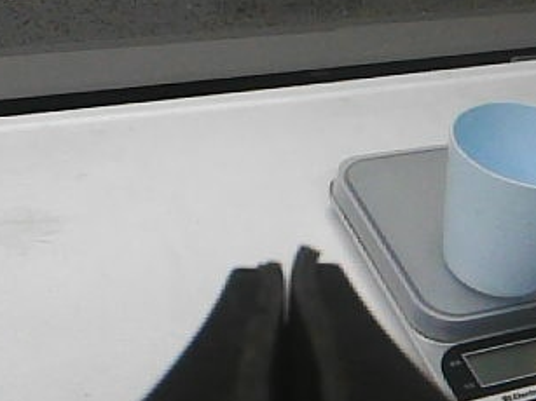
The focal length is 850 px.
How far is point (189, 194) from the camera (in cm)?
57.0
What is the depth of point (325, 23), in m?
0.676
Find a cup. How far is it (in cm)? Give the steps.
Position in the image: (524, 166)
Opposite edges: (510, 297), (531, 105)
Size in the image = sqrt((531 - 510)^2 + (297 - 105)^2) = 193 px
Actual size: about 10.2 cm
Depth = focal length * actual size / size in the image = 850 * 10.2 / 193 = 44.9 cm
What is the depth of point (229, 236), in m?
0.536
